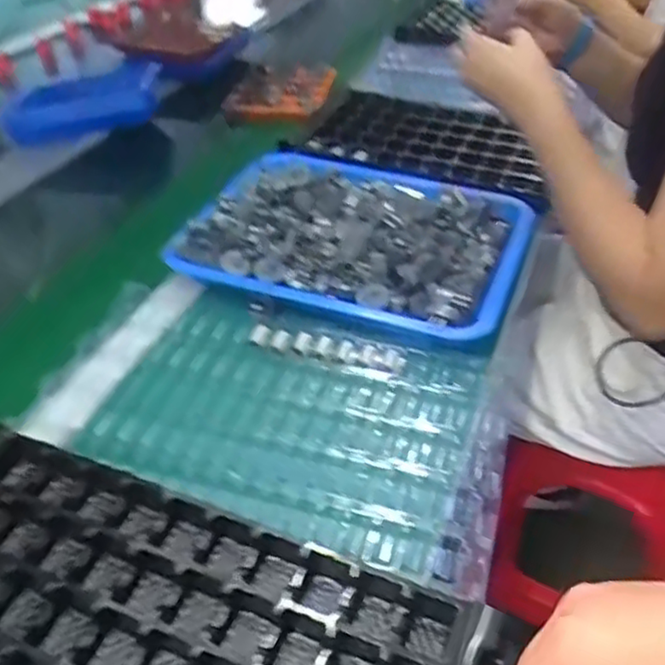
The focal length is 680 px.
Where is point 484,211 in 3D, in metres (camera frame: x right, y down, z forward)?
(0.161, -0.129, 0.723)

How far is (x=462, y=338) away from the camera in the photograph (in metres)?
0.584

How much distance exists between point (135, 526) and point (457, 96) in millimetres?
789

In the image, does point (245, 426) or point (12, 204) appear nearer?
point (245, 426)

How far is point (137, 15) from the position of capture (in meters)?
1.508

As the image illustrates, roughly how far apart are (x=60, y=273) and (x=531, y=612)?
3.661 ft

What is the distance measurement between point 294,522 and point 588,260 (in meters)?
0.368

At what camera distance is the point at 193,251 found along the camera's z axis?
2.180 ft

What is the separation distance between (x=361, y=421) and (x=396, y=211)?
0.247m

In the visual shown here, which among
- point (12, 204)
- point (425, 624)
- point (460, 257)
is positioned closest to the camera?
point (425, 624)

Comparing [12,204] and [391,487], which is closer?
[391,487]

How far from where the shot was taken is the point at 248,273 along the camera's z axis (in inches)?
25.51

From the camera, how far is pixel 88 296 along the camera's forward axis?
1498mm

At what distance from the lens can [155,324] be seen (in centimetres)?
63.4

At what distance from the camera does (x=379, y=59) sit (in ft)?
3.558

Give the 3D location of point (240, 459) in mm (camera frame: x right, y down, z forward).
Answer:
(-68, 95, 508)

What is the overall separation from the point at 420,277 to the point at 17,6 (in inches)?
52.71

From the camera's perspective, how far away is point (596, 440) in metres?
0.810

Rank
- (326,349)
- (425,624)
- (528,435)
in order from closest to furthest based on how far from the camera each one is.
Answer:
(425,624)
(326,349)
(528,435)

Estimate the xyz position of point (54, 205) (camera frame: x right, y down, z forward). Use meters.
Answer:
(-0.538, -0.247, 1.323)

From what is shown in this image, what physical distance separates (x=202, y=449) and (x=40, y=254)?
1.054m

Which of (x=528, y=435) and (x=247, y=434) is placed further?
(x=528, y=435)

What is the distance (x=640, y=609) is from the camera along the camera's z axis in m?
0.308
